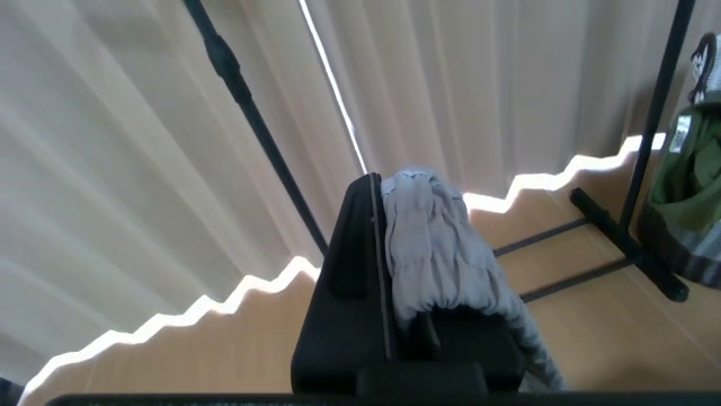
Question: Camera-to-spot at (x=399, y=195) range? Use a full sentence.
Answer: The spot at (x=399, y=195) has a depth from the camera of 93 mm.

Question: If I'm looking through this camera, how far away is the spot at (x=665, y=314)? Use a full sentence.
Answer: Measured from the camera, the spot at (x=665, y=314) is 832 mm away.

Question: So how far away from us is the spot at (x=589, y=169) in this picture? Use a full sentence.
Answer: Seen from the camera, the spot at (x=589, y=169) lies at a depth of 1146 mm.

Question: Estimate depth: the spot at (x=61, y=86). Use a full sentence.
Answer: The distance between the lens and the spot at (x=61, y=86) is 738 mm.

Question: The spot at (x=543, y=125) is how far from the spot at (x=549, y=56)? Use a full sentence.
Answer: The distance separating the spot at (x=549, y=56) and the spot at (x=543, y=125) is roughly 199 mm.

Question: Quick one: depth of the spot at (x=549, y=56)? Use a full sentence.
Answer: From where the picture was taken, the spot at (x=549, y=56) is about 889 mm away.

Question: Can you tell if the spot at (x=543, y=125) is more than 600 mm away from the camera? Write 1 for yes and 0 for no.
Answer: 1

